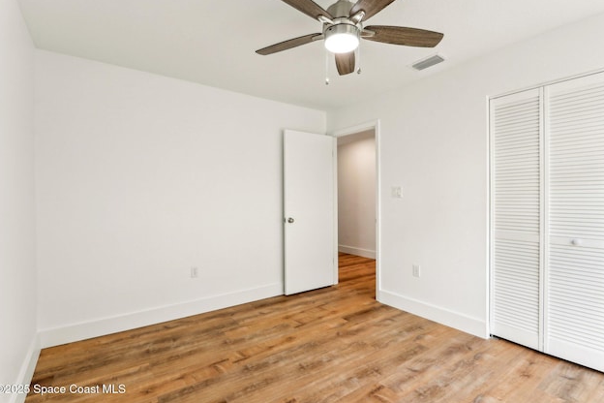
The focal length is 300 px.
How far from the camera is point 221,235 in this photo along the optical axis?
11.1 feet

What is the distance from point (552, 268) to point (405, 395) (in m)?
1.50

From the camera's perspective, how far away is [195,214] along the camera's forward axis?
3.23 m

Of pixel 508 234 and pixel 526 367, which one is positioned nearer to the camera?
pixel 526 367

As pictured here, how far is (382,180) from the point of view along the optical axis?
3.52 meters

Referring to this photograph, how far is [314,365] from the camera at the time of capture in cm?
220

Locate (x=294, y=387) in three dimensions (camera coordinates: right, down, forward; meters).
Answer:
(-0.05, 1.20, 1.95)

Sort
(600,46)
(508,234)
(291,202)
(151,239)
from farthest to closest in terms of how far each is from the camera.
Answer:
1. (291,202)
2. (151,239)
3. (508,234)
4. (600,46)

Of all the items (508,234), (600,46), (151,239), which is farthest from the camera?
(151,239)

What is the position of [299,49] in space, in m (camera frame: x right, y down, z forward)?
(-0.02, -1.25, 2.48)

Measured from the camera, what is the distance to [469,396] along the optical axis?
1.86 meters

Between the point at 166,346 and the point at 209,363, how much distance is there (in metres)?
0.52

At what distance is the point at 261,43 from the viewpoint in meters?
2.39

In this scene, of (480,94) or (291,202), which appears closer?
(480,94)

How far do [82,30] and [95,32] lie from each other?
8 cm

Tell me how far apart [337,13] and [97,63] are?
7.51 feet

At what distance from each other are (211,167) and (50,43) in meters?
1.61

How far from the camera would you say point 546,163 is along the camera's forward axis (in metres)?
2.29

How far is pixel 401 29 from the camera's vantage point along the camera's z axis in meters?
1.73

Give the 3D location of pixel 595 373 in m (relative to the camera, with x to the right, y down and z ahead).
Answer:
(2.01, 1.18, 2.05)

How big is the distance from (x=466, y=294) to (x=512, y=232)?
2.28 feet

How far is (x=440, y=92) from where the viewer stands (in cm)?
294

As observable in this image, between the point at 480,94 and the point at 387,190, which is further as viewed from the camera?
the point at 387,190
